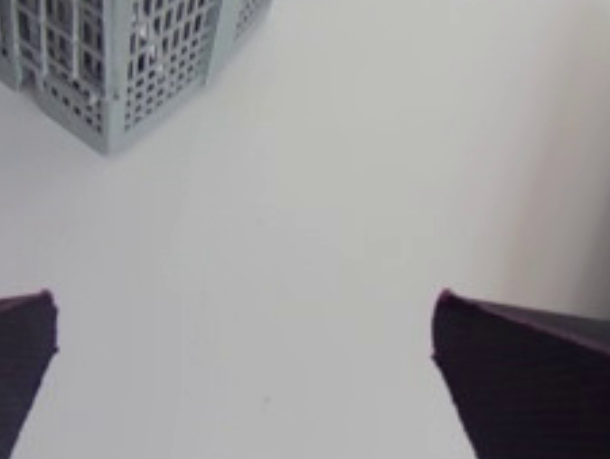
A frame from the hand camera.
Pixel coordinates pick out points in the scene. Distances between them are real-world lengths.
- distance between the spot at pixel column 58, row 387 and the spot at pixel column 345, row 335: 11.9 centimeters
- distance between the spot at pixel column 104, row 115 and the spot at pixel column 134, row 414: 12.2 centimeters
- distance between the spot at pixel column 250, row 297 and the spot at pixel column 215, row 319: 1.8 centimeters
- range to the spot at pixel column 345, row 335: 26.1 centimeters
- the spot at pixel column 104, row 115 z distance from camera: 24.4 centimeters
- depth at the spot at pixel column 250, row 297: 25.9 centimeters
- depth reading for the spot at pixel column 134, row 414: 22.2 centimeters
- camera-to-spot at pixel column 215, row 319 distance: 25.0 centimeters
